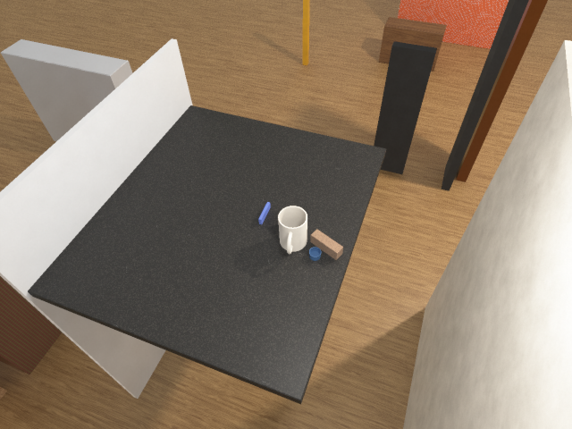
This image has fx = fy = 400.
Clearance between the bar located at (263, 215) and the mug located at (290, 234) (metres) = 0.07
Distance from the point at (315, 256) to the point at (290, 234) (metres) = 0.11
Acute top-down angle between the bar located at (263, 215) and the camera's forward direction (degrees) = 22
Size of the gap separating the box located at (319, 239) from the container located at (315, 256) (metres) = 0.01
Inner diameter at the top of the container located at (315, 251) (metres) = 0.03
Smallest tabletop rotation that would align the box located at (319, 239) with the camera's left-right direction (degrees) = 43
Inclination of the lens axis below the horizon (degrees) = 50
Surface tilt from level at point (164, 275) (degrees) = 0
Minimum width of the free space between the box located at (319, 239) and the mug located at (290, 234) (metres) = 0.01
